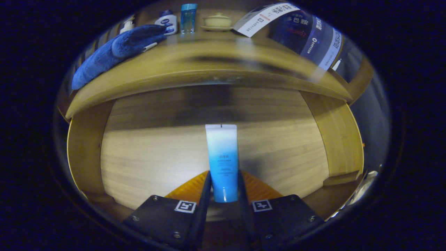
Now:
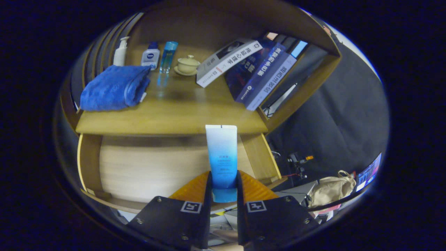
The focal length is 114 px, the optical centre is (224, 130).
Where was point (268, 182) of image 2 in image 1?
[349, 180]
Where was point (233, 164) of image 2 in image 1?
moved
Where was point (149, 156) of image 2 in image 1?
[167, 144]
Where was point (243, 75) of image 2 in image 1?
[298, 28]
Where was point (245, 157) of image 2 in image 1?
[319, 140]
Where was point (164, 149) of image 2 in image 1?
[195, 130]
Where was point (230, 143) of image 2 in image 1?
moved
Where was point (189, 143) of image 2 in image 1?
[240, 119]
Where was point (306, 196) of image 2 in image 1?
out of view
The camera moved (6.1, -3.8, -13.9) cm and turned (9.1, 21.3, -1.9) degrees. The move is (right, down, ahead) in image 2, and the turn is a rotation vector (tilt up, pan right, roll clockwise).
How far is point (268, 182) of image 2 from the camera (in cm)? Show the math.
In image 1: (349, 180)
Lens distortion: too large to triangulate
Estimated depth: about 27.2 cm
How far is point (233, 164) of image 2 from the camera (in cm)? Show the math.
In image 1: it moved, so can't triangulate
Estimated depth: about 12.8 cm
